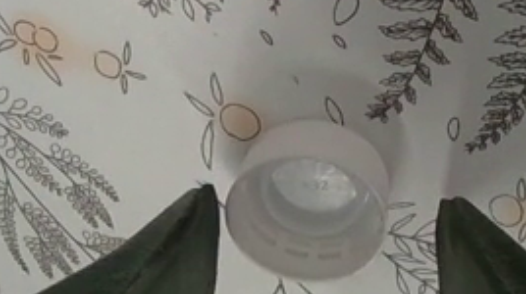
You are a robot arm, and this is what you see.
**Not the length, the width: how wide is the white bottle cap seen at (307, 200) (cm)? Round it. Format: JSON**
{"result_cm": 3}

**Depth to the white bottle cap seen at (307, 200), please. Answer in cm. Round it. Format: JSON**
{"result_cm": 16}

